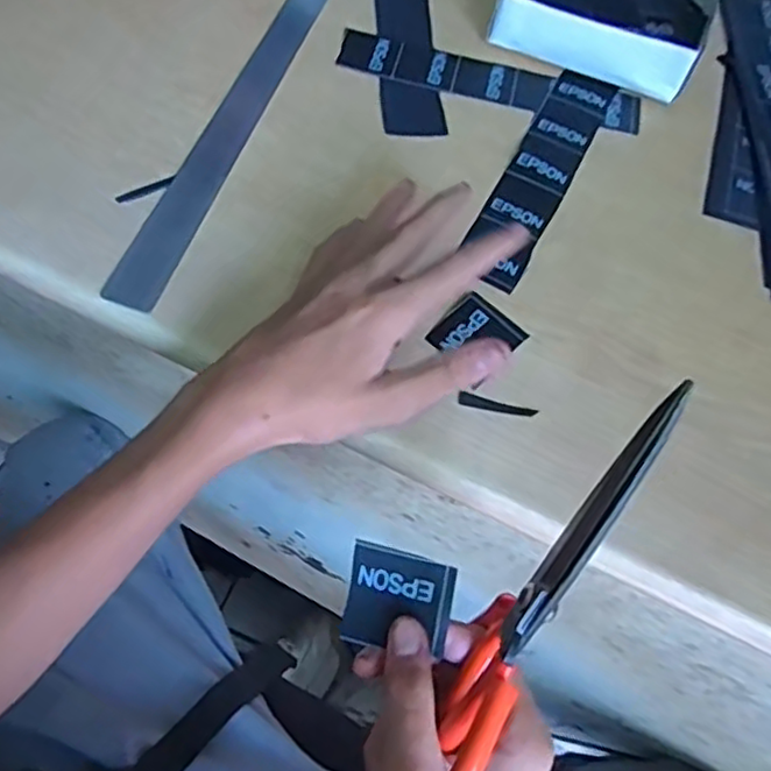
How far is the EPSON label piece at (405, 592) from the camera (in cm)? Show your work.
Opposite edges: (373, 543), (355, 649)
True size ≈ 4.5 cm
Size in the image = √((373 − 355)² + (649 − 543)²) = 108 px
Focal length ≈ 730 px
Distance from the camera = focal length × true size / size in the image = 730 × 4.5 / 108 = 30.4 cm
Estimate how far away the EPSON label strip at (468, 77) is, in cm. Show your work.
Opposite edges: (340, 48), (640, 119)
True size ≈ 20.7 cm
Size in the image = √((640 − 340)² + (119 − 48)²) = 308 px
Distance from the camera = focal length × true size / size in the image = 730 × 20.7 / 308 = 49.1 cm
